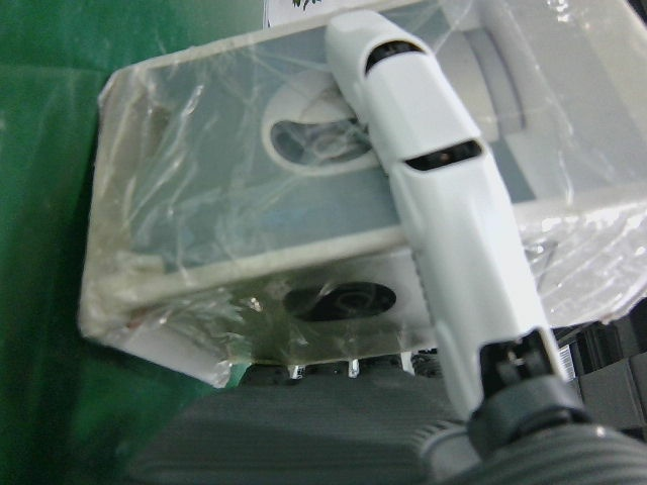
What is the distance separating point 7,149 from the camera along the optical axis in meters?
0.115

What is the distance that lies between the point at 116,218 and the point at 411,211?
0.273 ft

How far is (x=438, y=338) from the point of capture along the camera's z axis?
8.7 cm

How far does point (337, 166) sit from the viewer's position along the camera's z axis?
0.123m

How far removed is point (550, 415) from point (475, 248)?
0.101 ft

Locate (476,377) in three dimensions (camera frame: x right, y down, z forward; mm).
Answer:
(25, 22, 79)

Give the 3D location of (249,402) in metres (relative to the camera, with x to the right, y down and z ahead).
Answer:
(-0.014, 0.030, 0.089)

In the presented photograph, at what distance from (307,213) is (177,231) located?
35 millimetres

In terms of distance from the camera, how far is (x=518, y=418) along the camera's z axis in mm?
67

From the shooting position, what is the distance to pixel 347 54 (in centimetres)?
11.9

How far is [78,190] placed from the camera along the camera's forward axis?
0.473 ft

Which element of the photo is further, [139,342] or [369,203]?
[139,342]

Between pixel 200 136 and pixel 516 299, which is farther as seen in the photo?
pixel 200 136

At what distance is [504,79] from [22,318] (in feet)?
0.467

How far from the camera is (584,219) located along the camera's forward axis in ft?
0.362

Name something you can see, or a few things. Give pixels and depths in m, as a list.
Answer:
- box (253, 221): 0.119 m

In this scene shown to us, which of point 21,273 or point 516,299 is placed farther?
point 21,273

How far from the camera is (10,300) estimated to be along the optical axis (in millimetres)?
115
